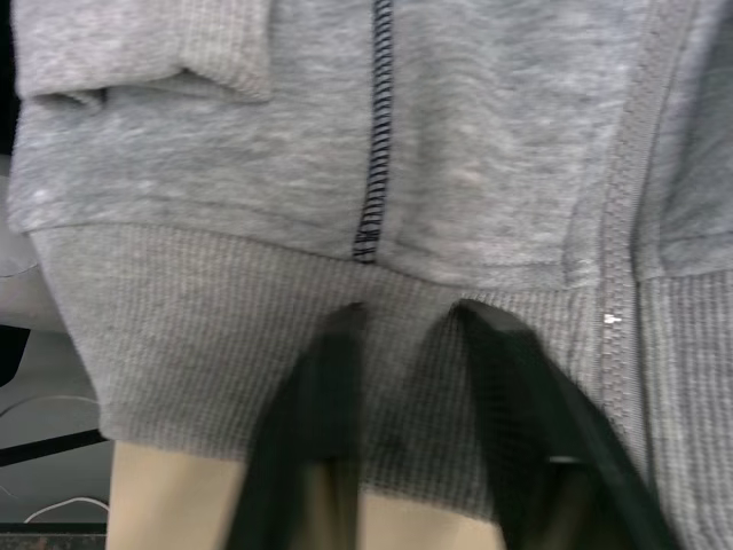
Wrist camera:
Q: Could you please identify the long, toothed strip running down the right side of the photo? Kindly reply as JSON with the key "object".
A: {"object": "zipper"}
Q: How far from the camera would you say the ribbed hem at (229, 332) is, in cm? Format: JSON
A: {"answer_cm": 9.8}
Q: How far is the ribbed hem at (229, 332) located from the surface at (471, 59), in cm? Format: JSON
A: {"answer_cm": 7.9}
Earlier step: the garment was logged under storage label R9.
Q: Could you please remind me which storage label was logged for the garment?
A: Storage label R9.
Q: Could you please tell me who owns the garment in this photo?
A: I'm sorry, but the photo can't show who owns it.
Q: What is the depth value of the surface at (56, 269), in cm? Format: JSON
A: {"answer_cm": 10.2}
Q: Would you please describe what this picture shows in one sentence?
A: A grey zip-up garment with ribbed edges and a dark line of stitching lies on a pale tan surface, with the dark, blurry fingers of a gripper in front of it.
